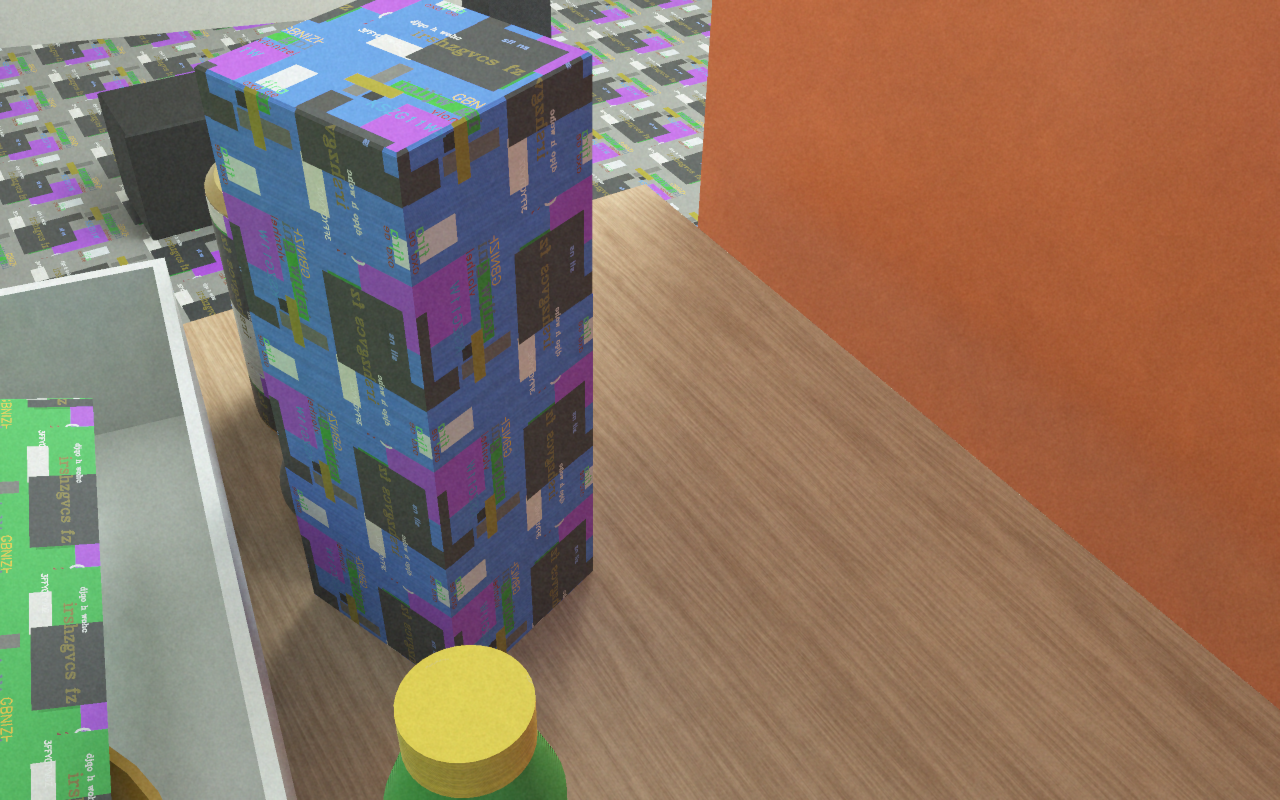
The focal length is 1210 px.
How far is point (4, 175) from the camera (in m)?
2.378
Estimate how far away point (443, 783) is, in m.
0.252
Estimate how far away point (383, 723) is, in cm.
38.9
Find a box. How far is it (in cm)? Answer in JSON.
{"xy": [421, 307], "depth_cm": 29.7}
